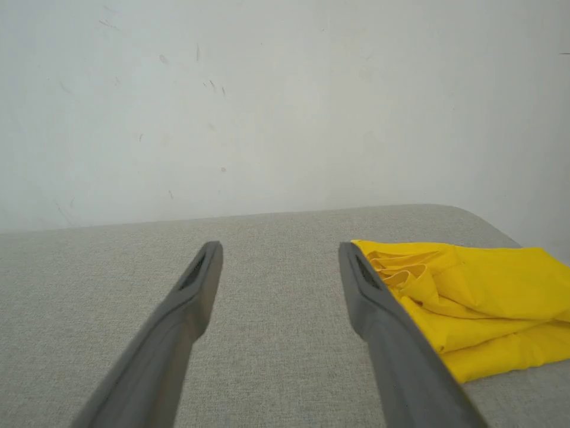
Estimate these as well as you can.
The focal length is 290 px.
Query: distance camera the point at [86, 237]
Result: Roughly 45.5 cm.
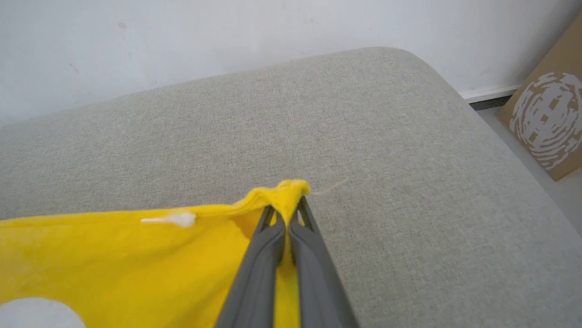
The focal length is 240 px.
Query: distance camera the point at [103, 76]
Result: Roughly 42.8 cm.
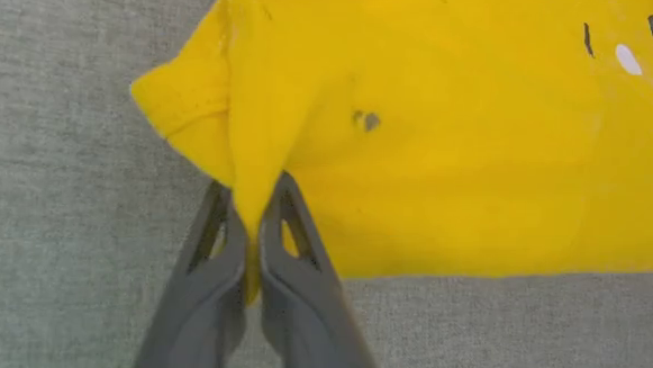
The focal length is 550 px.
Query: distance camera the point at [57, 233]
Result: Roughly 12.7 cm.
